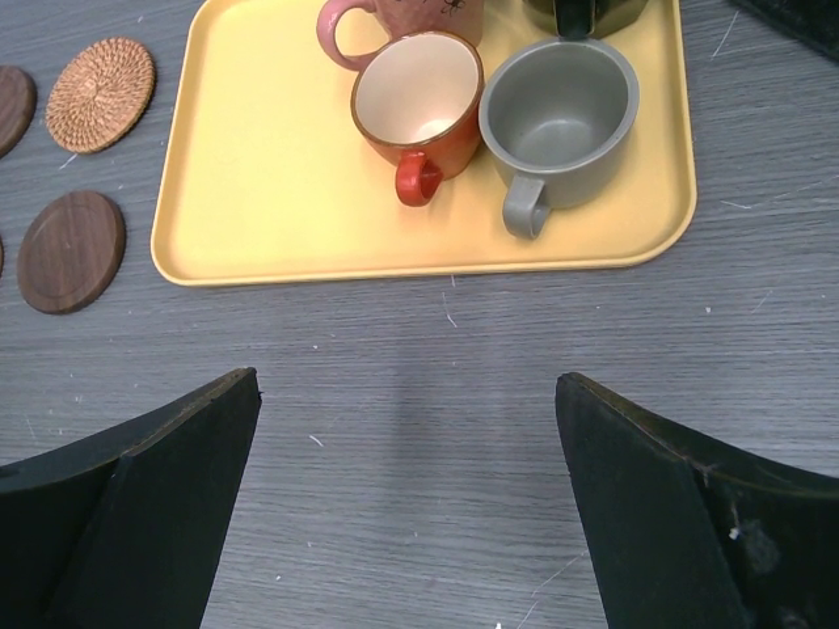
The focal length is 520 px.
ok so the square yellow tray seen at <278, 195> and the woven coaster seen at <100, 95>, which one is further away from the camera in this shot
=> The woven coaster is further.
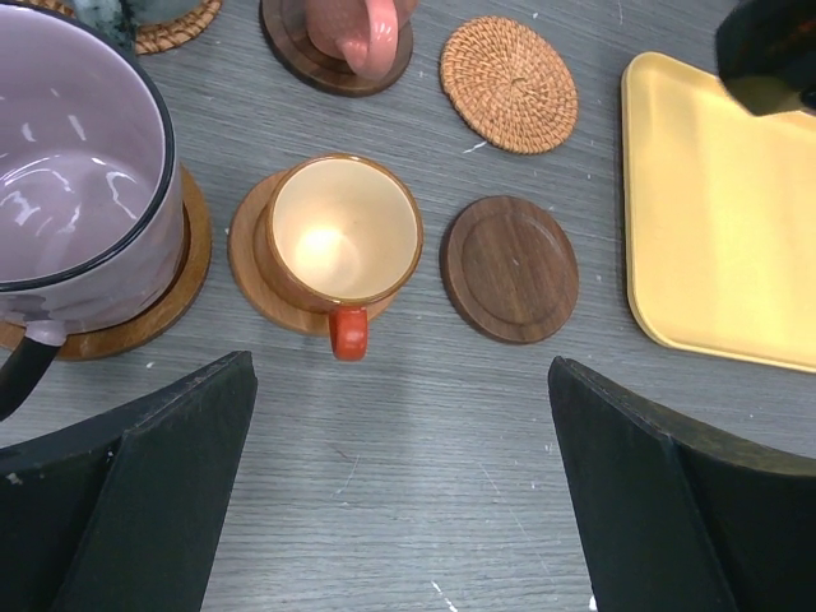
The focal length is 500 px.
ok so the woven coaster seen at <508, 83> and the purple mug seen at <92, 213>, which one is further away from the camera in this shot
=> The woven coaster is further.
